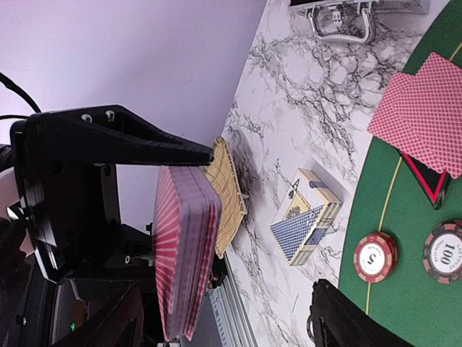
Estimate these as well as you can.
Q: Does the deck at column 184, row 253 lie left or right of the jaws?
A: Left
